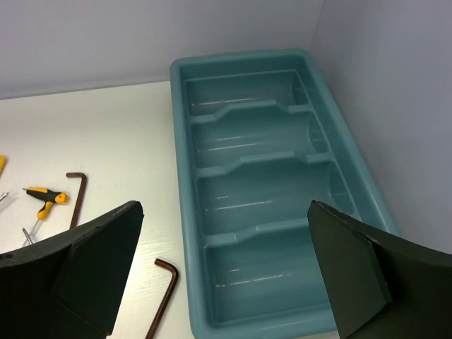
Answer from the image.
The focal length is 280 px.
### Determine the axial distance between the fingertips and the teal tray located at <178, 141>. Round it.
~10 inches

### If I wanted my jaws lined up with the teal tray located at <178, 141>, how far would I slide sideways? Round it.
Left by 3 inches

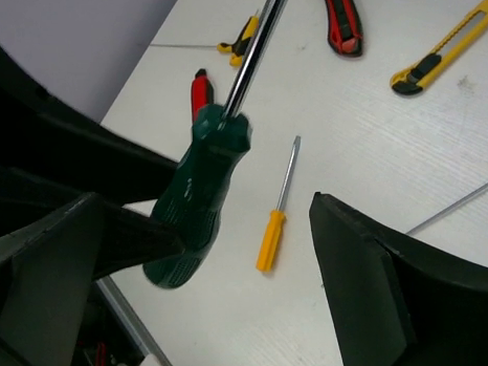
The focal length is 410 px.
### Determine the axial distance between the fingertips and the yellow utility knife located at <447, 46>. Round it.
~11 inches

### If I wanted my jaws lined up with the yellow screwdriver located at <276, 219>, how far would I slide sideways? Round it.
Right by 3 inches

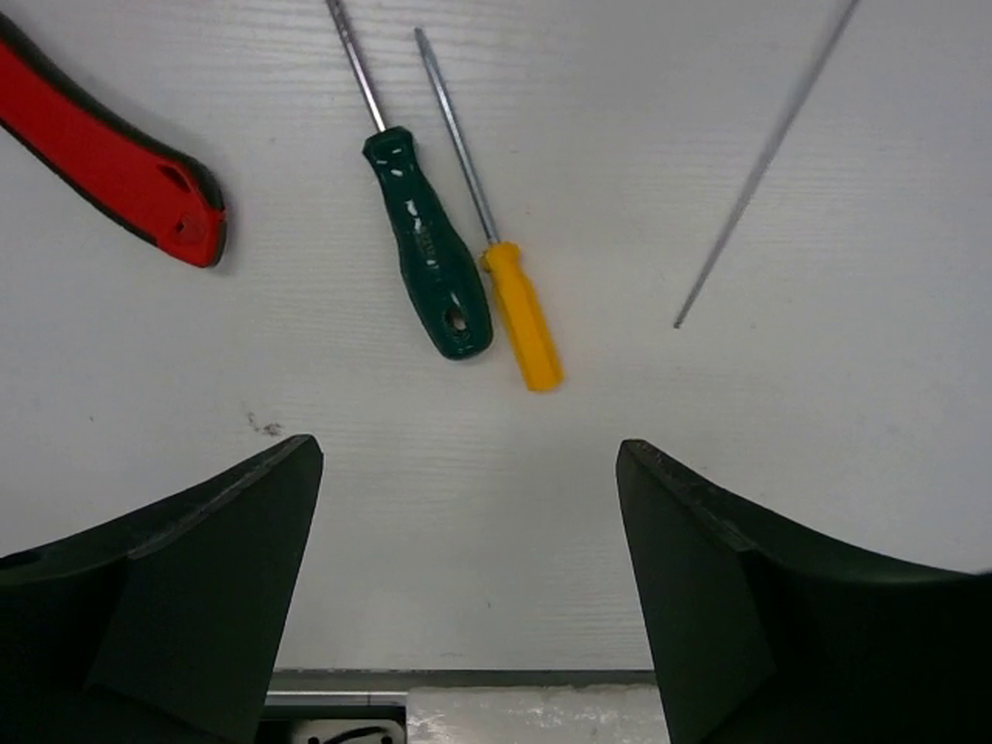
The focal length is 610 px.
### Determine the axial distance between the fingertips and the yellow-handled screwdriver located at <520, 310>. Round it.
~4 inches

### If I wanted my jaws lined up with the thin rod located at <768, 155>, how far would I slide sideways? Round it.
Right by 5 inches

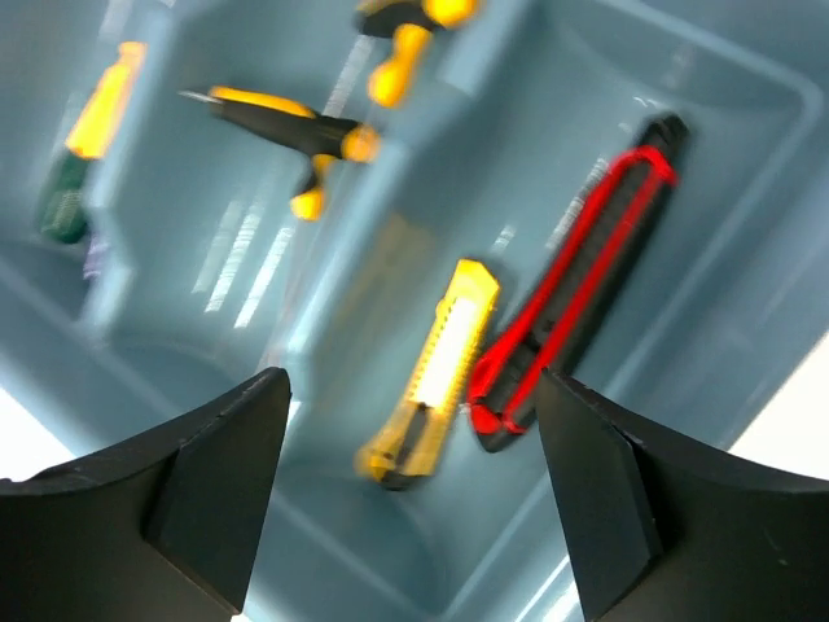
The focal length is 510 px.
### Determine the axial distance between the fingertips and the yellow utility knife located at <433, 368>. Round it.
~2 inches

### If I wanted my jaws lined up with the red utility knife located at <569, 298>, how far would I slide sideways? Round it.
Right by 3 inches

